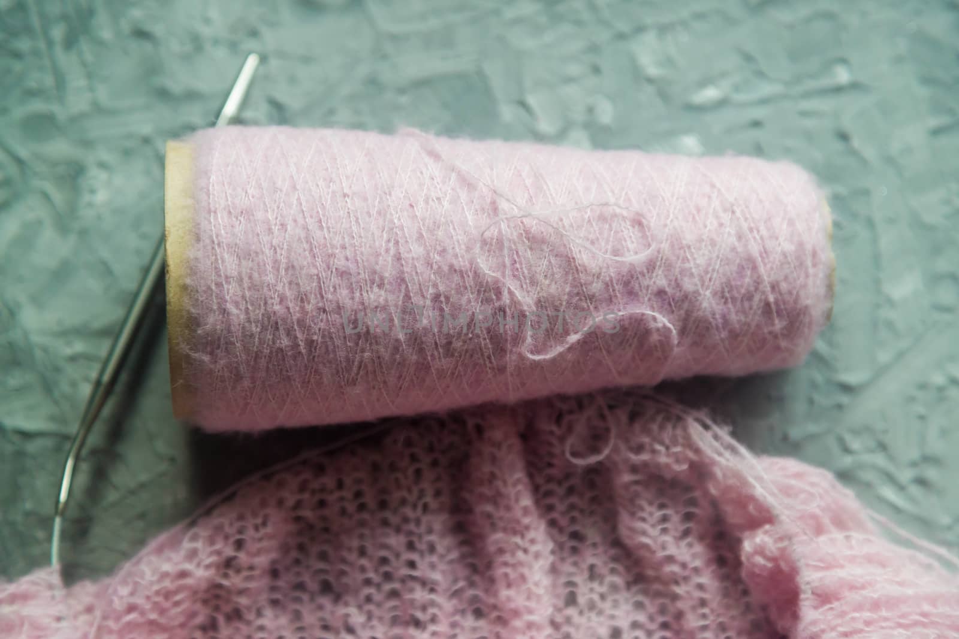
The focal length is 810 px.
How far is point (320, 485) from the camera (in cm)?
22.1
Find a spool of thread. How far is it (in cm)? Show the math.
Location: (473, 271)
Edges: (171, 281), (832, 266)
Span in the image = √((832 - 171)² + (281 - 266)²) = 661 px
Physical span ≈ 16.1 cm
Depth = focal length · physical span / span in the image = 810 · 16.1 / 661 = 19.7 cm
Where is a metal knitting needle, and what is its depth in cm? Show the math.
Location: (130, 333)
Edges: (50, 560), (253, 54)
Span in the image = √((253 - 50)² + (560 - 54)²) = 545 px
Physical span ≈ 15.0 cm
Depth = focal length · physical span / span in the image = 810 · 15.0 / 545 = 22.3 cm
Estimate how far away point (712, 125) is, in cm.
25.0
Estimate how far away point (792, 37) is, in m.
0.255
